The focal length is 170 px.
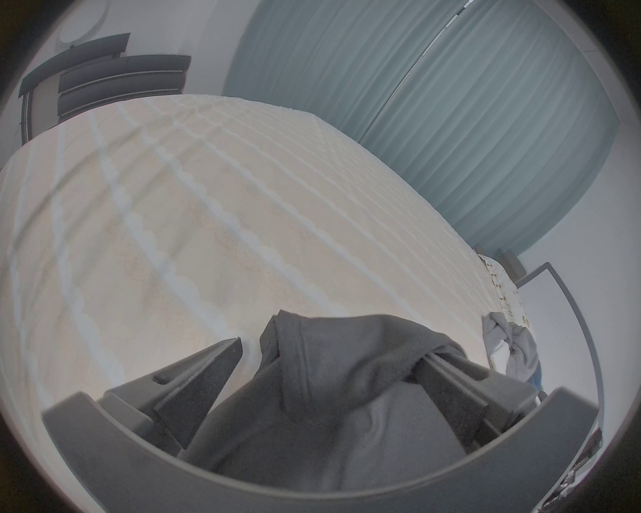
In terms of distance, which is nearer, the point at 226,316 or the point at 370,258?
the point at 226,316

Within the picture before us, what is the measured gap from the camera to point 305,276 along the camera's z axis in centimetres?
16.7

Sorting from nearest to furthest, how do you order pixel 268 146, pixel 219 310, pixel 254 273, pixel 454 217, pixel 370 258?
pixel 219 310 < pixel 254 273 < pixel 370 258 < pixel 268 146 < pixel 454 217

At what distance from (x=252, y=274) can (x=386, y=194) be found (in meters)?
0.470

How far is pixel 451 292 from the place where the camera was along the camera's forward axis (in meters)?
0.330

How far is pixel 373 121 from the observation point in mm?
1036

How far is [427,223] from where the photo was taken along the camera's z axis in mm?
552

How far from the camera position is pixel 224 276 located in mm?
127

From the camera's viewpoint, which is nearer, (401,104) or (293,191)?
(293,191)

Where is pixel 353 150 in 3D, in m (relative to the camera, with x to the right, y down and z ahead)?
(0.145, -0.463, 0.675)

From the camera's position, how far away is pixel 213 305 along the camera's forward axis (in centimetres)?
11.1

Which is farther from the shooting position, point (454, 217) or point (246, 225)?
point (454, 217)

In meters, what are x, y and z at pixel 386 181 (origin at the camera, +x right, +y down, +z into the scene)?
(0.252, -0.282, 0.600)

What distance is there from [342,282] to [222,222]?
13.7 centimetres

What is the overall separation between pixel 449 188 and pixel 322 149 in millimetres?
1167

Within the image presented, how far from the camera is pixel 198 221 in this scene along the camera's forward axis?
0.140 meters

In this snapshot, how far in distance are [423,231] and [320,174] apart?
34.4cm

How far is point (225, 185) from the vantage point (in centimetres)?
18.2

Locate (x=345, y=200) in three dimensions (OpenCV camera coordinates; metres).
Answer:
(0.046, -0.101, 0.305)

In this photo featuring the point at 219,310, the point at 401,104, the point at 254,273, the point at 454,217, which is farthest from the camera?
the point at 454,217

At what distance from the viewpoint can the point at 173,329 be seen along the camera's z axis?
0.287ft

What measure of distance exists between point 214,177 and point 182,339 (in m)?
0.182

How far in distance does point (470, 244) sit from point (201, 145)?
179.7 cm
